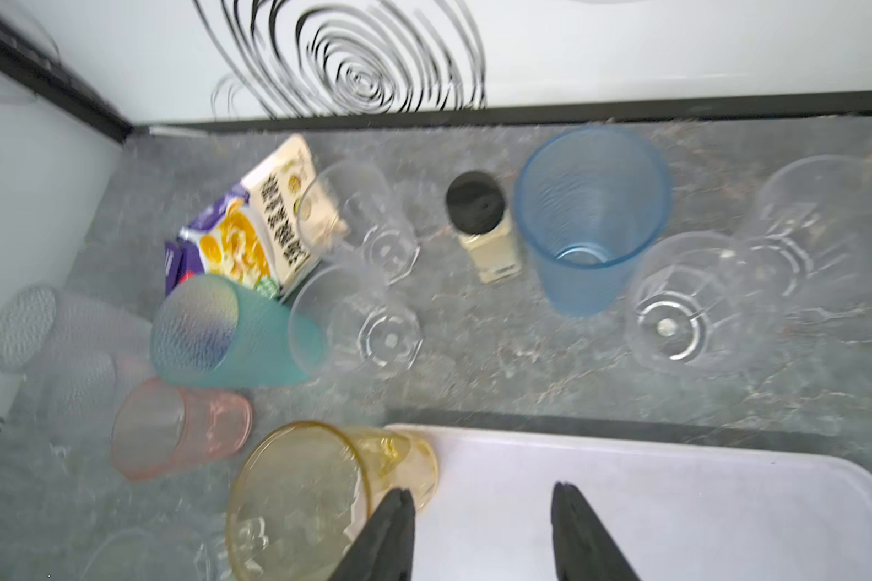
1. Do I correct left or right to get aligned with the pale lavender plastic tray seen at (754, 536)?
right
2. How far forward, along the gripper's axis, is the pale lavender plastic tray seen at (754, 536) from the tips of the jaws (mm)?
92
